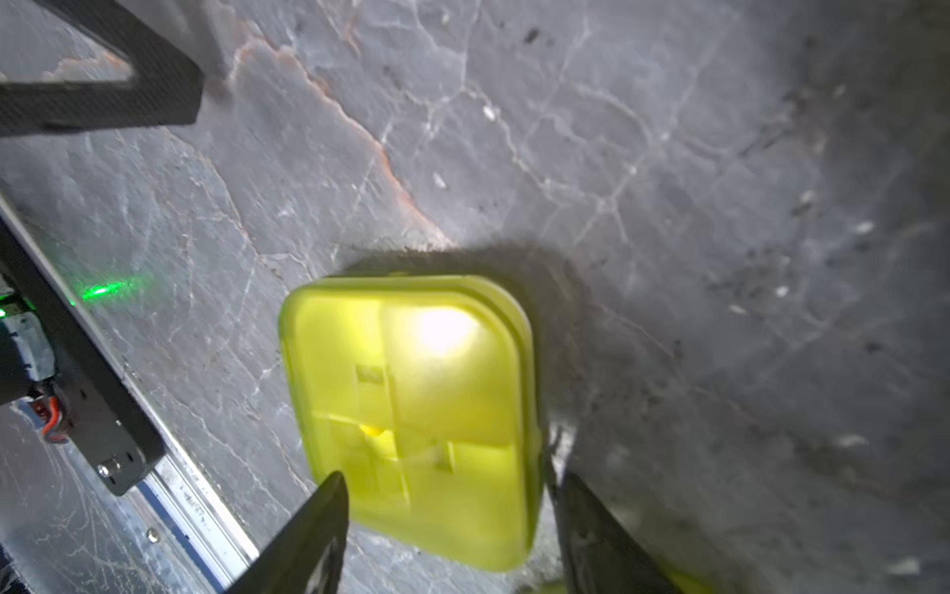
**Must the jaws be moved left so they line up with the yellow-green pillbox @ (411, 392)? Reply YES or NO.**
YES.

